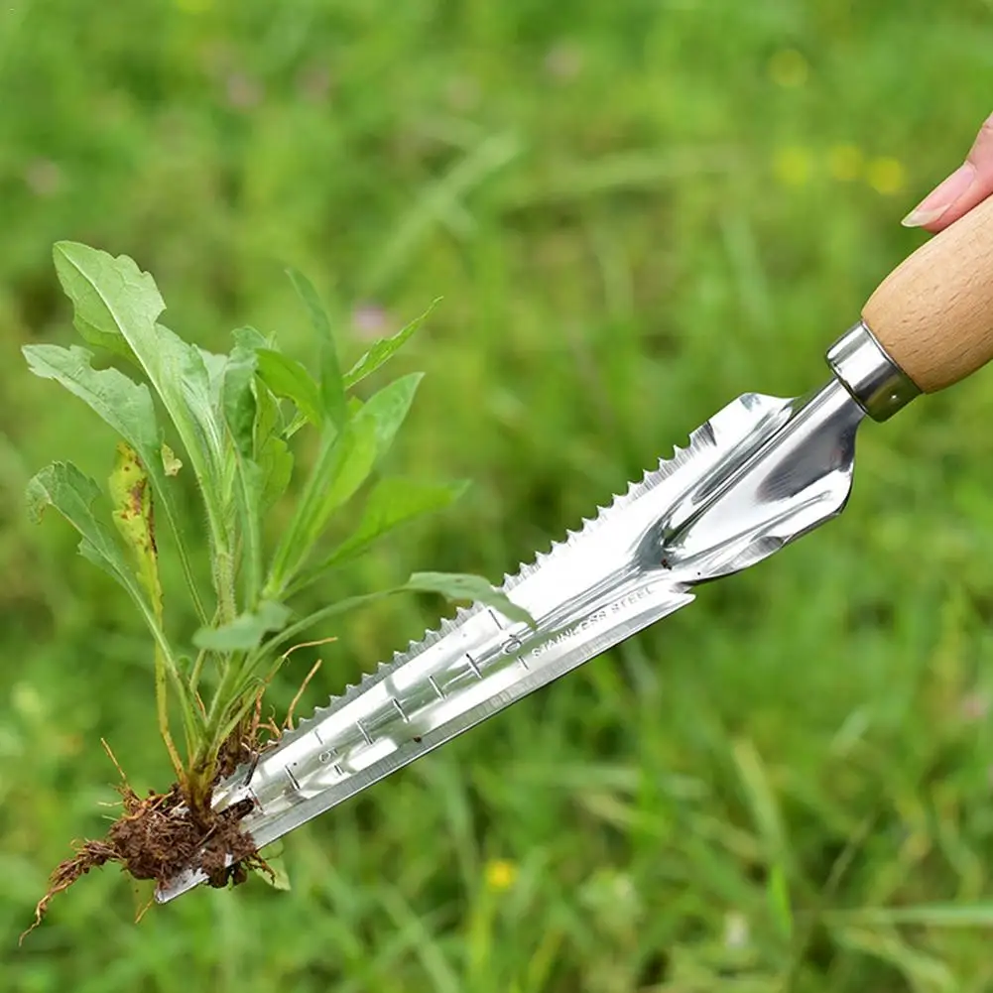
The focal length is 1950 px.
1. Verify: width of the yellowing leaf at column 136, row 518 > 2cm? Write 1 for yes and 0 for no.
0
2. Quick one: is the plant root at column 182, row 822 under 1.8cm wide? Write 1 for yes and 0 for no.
0
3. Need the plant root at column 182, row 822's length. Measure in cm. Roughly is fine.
10cm
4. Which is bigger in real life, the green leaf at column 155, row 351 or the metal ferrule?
The green leaf
